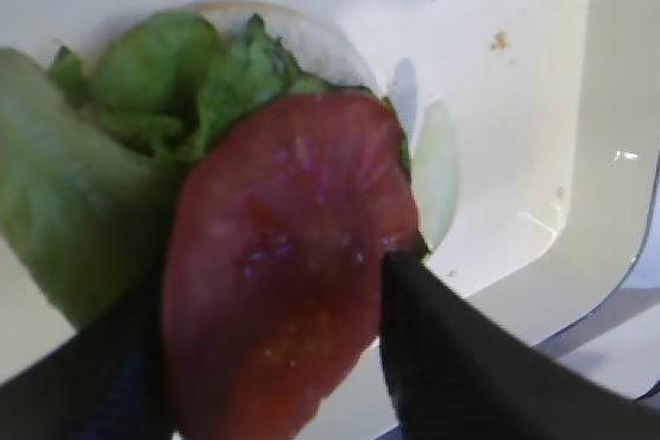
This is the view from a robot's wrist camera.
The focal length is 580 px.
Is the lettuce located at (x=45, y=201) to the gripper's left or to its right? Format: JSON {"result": "left"}
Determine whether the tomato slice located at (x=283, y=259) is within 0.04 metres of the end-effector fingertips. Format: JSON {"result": true}
